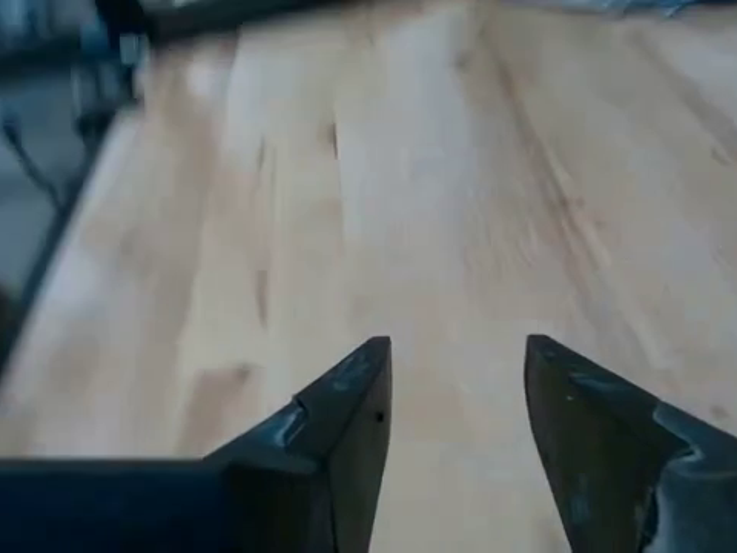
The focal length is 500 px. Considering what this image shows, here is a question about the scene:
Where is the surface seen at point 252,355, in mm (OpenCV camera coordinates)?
(-56, 38, 250)

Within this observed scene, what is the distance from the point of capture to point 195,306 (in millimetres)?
279

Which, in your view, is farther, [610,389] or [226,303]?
[226,303]

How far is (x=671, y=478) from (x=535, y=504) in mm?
140

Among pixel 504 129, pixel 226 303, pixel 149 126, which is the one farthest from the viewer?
pixel 149 126

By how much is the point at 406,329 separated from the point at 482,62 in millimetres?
237

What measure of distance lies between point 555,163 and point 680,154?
6.9 cm

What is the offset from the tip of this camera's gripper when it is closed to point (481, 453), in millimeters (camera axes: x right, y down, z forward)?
(24, 51, 86)

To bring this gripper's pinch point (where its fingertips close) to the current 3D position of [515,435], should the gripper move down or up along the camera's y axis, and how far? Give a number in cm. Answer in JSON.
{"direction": "down", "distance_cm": 4.5}

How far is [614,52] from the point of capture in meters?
0.340

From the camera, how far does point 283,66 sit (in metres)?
0.429

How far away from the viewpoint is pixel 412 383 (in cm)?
22.0

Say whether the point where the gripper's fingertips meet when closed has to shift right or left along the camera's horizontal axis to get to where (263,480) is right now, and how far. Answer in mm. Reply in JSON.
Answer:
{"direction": "left", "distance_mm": 27}

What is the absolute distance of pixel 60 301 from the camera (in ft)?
1.004

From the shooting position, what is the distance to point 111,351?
27.3 centimetres

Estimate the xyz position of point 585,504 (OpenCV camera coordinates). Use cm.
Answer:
(3.4, 3.6, 7.6)

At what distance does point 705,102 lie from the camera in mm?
289

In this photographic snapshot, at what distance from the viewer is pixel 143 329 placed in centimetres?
27.7

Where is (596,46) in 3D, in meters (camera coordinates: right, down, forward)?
(0.166, -0.167, 0.350)

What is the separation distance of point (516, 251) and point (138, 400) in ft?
0.650

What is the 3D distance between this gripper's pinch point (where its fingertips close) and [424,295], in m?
0.140

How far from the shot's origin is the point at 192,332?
268 mm

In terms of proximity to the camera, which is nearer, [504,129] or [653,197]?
[653,197]

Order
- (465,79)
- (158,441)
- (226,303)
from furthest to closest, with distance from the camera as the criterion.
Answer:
(465,79) > (226,303) > (158,441)

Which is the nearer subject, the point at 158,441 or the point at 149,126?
the point at 158,441

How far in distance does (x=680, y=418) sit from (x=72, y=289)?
0.327m

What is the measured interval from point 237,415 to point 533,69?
0.980 feet
